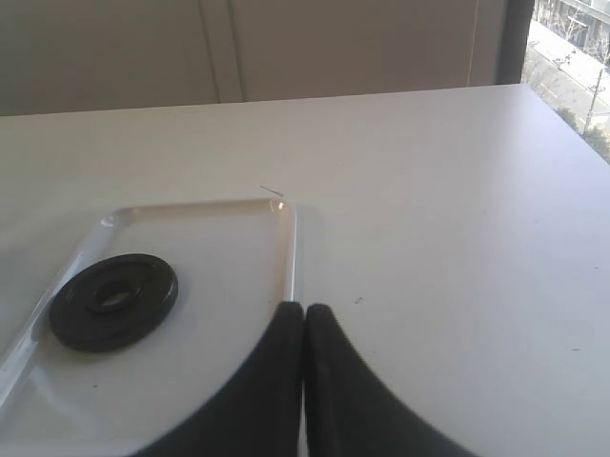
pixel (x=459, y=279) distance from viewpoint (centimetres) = 35.2
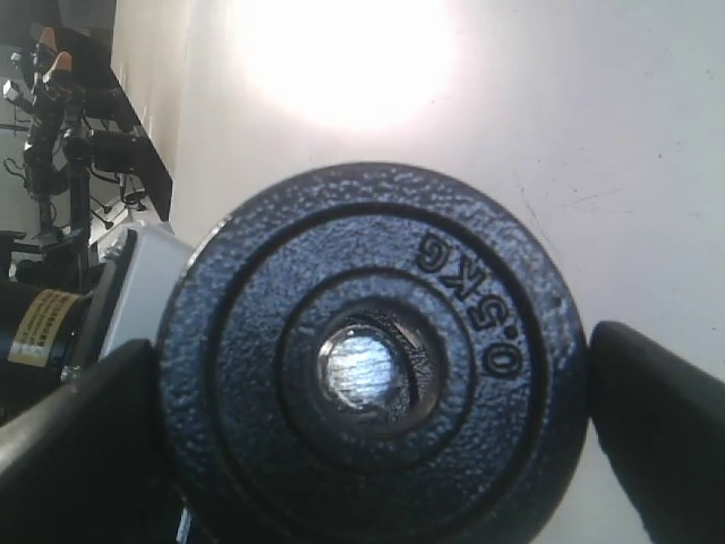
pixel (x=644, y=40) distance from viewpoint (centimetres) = 21.0
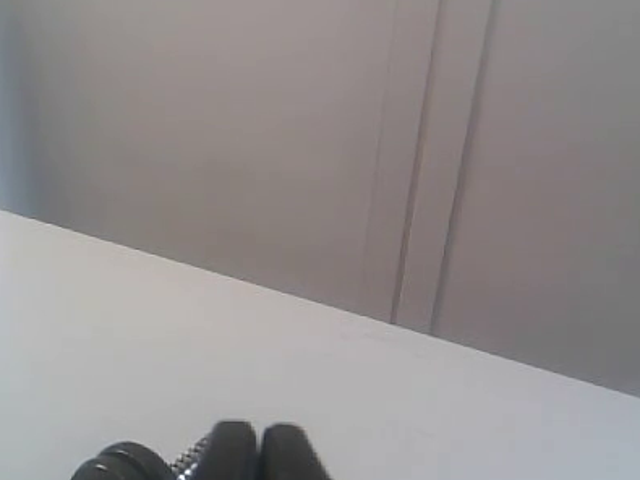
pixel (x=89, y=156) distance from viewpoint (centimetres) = 133.6
